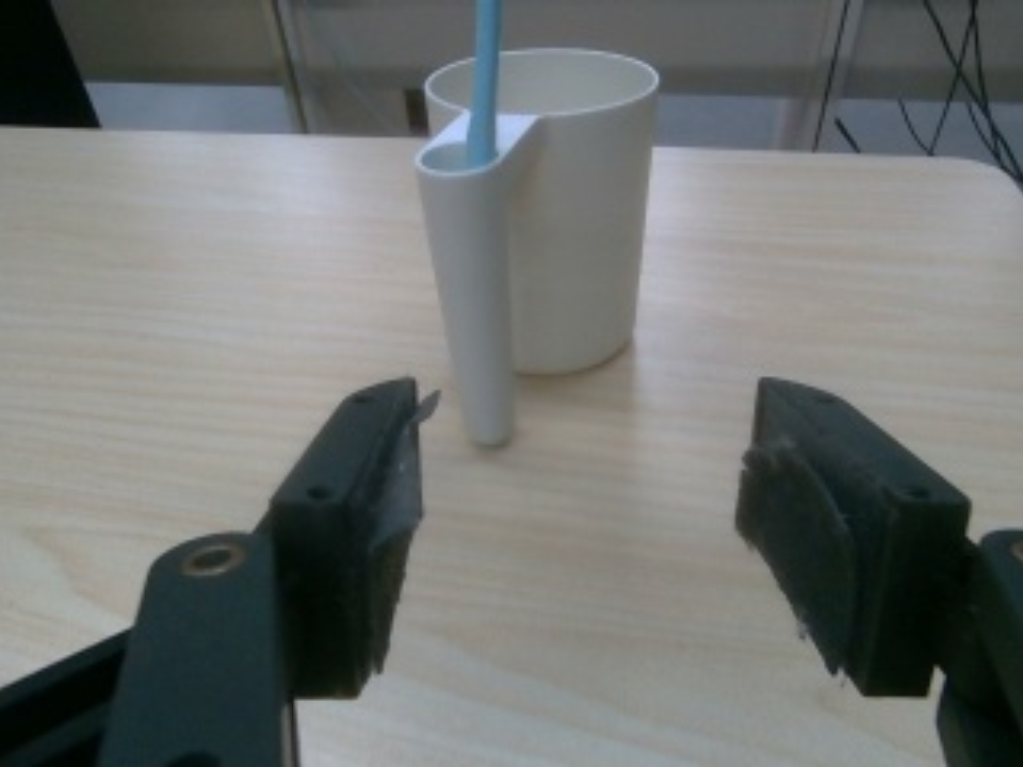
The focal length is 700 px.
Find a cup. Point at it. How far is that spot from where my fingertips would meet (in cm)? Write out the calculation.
Where the fingertips would meet: at (578, 424), depth ≈ 11.2 cm
Cup: at (535, 218), depth ≈ 21.3 cm
Ahead = object depth − fingertip depth = 21.3 − 11.2 = 10.1 cm
Right of the fingertips ≈ -0.5 cm
Down from the fingertips ≈ -5.7 cm
Straight-line distance = √(ahead² + right² + down²) = √(10.1² + (-0.5)² + (-5.7)²) = 11.6 cm
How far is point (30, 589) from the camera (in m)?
0.199
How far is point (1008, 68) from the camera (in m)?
1.290
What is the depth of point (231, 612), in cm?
6.0
